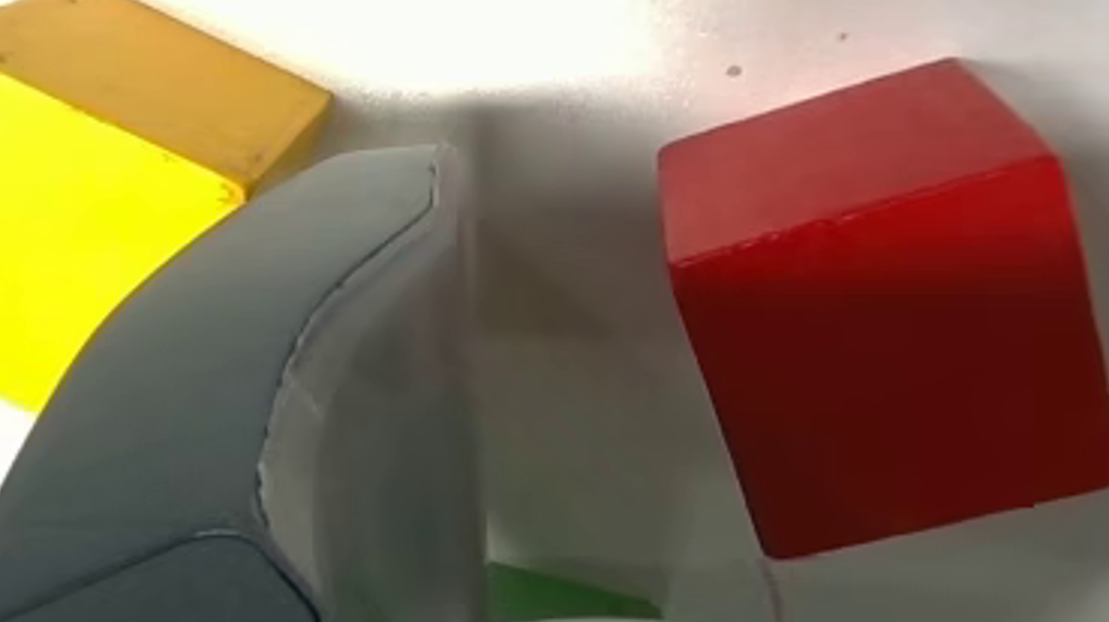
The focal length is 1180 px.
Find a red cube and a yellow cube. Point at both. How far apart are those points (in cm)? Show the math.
Red cube: at (879, 362), depth ≈ 12.5 cm
Yellow cube: at (67, 178), depth ≈ 13.0 cm
Offset in the image plane ≈ 9.0 cm
Depth offset = 13.0 - 12.5 = 0.5 cm
Straight-line distance = √(offset in the image plane² + depth offset²) = √(9.0² + 0.5²) = 9.0 cm
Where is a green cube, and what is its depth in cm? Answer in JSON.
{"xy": [563, 590], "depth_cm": 18.9}
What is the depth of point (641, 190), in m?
0.162
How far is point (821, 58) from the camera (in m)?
0.151
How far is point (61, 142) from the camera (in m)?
0.128
